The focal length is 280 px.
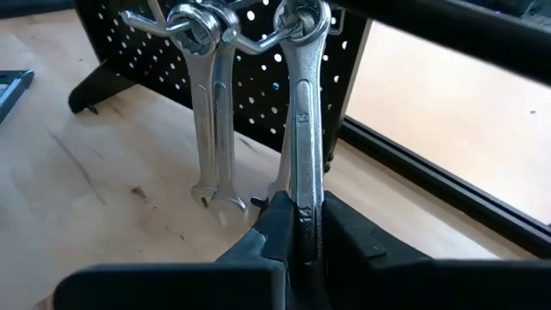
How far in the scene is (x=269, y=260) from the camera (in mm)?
59

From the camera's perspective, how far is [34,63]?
0.378 m

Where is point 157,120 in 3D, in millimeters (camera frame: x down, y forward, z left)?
(-41, 320, 142)

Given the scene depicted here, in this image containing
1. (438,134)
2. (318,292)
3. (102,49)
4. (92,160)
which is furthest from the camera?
(438,134)

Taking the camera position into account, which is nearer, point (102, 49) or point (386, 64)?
point (102, 49)

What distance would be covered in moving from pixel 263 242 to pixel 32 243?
233 mm

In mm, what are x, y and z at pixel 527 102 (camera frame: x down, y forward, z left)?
(-85, 447, -399)

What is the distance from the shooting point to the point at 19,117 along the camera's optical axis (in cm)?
30.0

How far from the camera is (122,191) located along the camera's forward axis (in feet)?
0.808

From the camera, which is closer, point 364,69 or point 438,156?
point 438,156

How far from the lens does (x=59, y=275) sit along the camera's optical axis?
19.2cm

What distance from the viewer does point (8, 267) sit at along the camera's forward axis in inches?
7.57

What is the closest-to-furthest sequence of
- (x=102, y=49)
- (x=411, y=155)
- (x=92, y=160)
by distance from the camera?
1. (x=92, y=160)
2. (x=411, y=155)
3. (x=102, y=49)

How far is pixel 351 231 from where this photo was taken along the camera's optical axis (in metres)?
0.071

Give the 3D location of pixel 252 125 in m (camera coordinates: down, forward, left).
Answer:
(-0.030, 0.275, 0.027)

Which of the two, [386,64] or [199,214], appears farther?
[386,64]

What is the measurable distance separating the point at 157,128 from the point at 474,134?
0.399m

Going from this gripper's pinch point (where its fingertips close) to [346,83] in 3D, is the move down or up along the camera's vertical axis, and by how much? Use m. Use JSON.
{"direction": "up", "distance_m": 0.071}

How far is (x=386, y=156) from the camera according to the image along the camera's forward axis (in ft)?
0.988

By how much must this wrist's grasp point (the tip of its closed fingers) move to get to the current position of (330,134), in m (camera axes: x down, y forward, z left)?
(-0.036, 0.130, -0.032)

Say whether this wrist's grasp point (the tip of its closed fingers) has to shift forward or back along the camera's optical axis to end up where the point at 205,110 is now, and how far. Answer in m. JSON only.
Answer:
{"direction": "forward", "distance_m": 0.035}

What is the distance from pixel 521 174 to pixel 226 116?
35.5cm

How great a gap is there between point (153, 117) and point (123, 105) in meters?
0.045

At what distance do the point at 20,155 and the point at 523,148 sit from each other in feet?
1.874

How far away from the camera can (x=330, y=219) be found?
83 millimetres

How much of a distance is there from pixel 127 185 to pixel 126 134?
0.074 m

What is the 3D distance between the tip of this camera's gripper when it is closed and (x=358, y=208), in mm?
166
